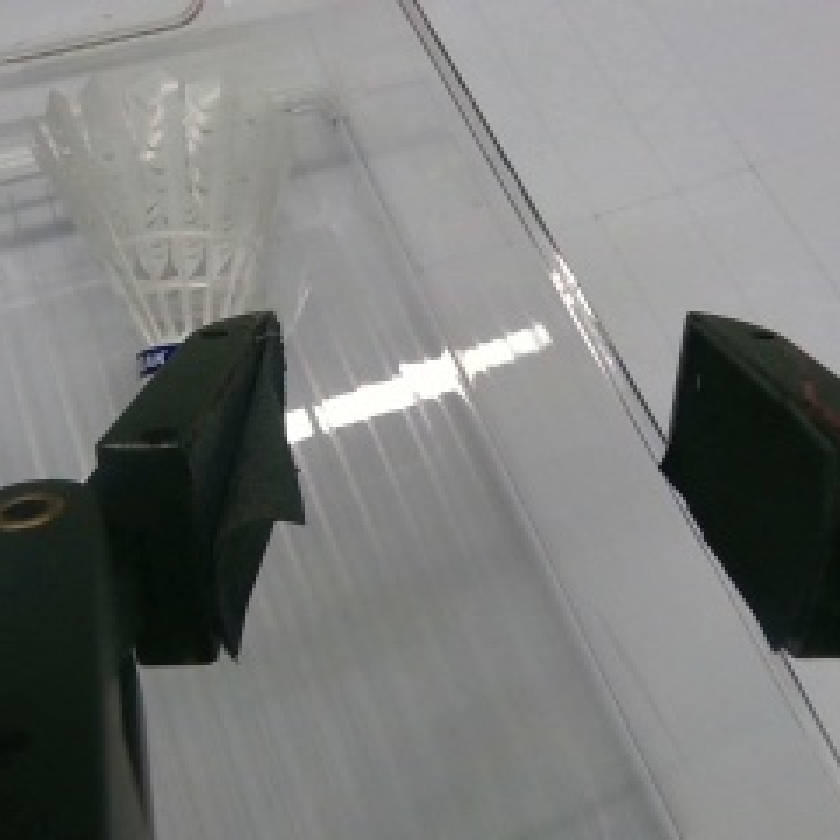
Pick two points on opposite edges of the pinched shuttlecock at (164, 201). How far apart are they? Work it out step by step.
Real size ≈ 5.4 cm
Edge pixels: (86, 240), (290, 139)
Size in pixels = √((290 - 86)² + (240 - 139)²) = 228 px
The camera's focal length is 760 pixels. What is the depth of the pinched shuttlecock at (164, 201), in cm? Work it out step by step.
Depth = focal length · real size / size in pixels = 760 · 5.4 / 228 = 18.0 cm
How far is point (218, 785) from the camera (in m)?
0.172
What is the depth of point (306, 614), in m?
0.188
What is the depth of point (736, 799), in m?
0.182
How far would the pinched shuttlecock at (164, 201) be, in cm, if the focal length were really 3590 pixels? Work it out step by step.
Depth = focal length · real size / size in pixels = 3590 · 5.4 / 228 = 85.0 cm
